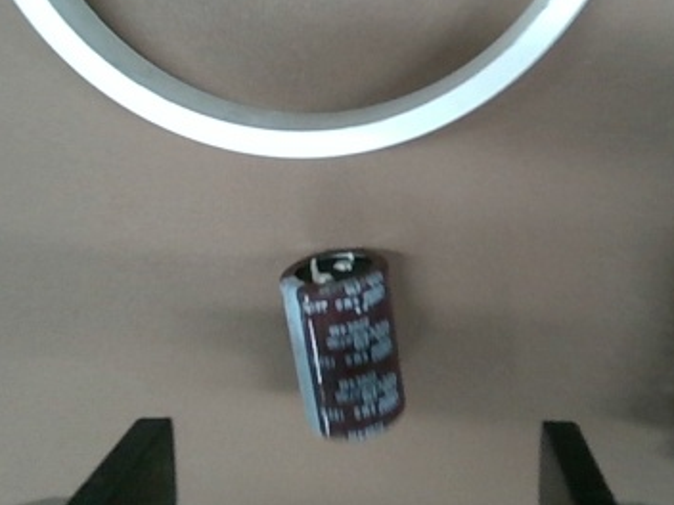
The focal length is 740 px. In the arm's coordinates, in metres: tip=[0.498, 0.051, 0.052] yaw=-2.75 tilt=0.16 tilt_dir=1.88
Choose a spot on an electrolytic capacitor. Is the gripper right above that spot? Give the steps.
Electrolytic capacitor: at (343, 341)
Spot straight below the gripper: (366, 385)
Gap right in the picture ≈ -0.005 m
Gap up in the picture ≈ 0.013 m
Picture right, in the arm's axes = (cos(yaw), sin(yaw)) = (cos(-2.75), sin(-2.75)) = (-0.924, -0.382)
Picture up, in the arm's axes = (-sin(yaw), cos(yaw)) = (0.382, -0.924)
Move = gap right · picture right + gap up · picture up = -0.005 · (-0.924, -0.382) + 0.013 · (0.382, -0.924) = (0.010, -0.010) m
Goal = tip + move = (0.498, 0.051) + (0.010, -0.010) = (0.508, 0.041) m
Length of the move = √(0.010² + (-0.010)²) = 0.014 m
Lined up (within 0.02 m)? 0.014 < 0.02, so yes
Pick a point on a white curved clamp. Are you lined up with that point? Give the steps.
White curved clamp: at (301, 134)
Spot straight below the gripper: (366, 385)
Gap right in the picture ≈ -0.014 m
Gap up in the picture ≈ 0.069 m
Picture right, in the arm's axes = (cos(yaw), sin(yaw)) = (cos(-2.75), sin(-2.75)) = (-0.924, -0.382)
Picture up, in the arm's axes = (-sin(yaw), cos(yaw)) = (0.382, -0.924)
Move = gap right · picture right + gap up · picture up = -0.014 · (-0.924, -0.382) + 0.069 · (0.382, -0.924) = (0.039, -0.058) m
Goal = tip + move = (0.498, 0.051) + (0.039, -0.058) = (0.537, -0.007) m
Length of the move = √(0.039² + (-0.058)²) = 0.070 m
Lined up (within 0.02 m)? 0.070 ≥ 0.02, so no
